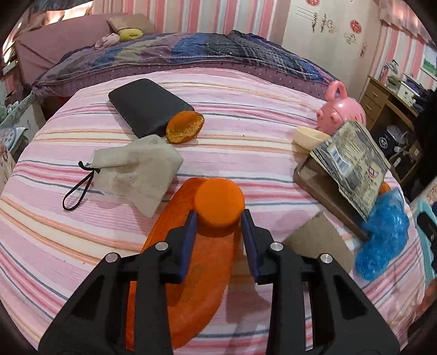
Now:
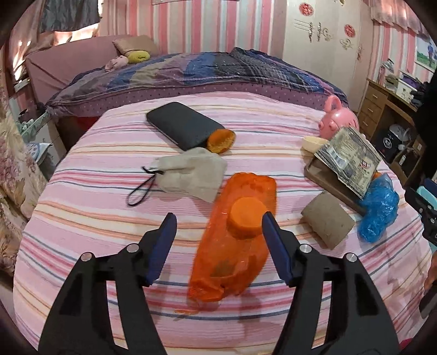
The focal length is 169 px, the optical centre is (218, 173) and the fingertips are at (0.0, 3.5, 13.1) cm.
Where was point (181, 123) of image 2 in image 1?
[141, 103]
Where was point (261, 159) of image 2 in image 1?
[237, 153]
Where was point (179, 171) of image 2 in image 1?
[117, 170]
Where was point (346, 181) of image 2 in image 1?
[349, 194]
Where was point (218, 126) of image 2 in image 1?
[185, 107]
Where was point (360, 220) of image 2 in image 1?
[359, 247]
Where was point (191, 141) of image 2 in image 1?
[148, 126]
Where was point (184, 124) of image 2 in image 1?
[145, 105]
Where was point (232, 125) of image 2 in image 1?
[205, 107]
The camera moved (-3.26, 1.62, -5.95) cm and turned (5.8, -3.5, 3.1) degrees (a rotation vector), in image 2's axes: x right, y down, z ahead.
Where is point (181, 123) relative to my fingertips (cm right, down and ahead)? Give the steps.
In image 1: (141, 103)
Lens distortion: too large to triangulate
Depth ≈ 27.3 cm
Right of the camera ≈ -6.3 cm
Down from the camera ≈ -8.5 cm
Offset = (right, down, depth) − fingertips = (-6.3, -8.5, 27.3) − (0.0, 3.5, 13.1) = (-6.3, -12.0, 14.2) cm
Is that point where the fingertips would close? no
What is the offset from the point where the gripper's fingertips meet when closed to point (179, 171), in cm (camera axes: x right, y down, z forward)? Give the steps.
In image 1: (117, 170)
Lens distortion: too large to triangulate
Depth ≈ 18.6 cm
Right of the camera = (x − centre x) × depth / focal length = (179 − 218) × 18.6 / 169 = -4.3 cm
Down from the camera = (y − centre y) × depth / focal length = (171 − 173) × 18.6 / 169 = -0.2 cm
Offset = (right, down, depth) − fingertips = (-4.3, -0.2, 18.6) − (0.0, 3.5, 13.1) = (-4.3, -3.7, 5.5) cm
Is that point where the fingertips would close? no
